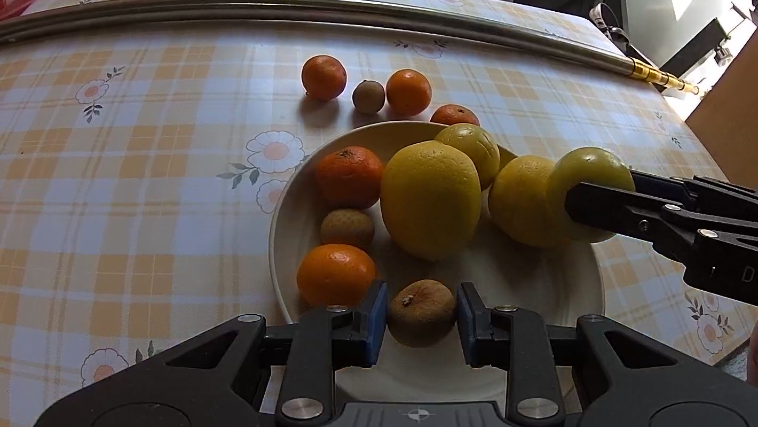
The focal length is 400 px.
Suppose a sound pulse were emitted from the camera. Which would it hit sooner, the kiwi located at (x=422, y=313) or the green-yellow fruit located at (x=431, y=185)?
The kiwi.
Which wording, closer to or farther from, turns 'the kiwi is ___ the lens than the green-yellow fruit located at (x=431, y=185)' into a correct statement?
Closer to.
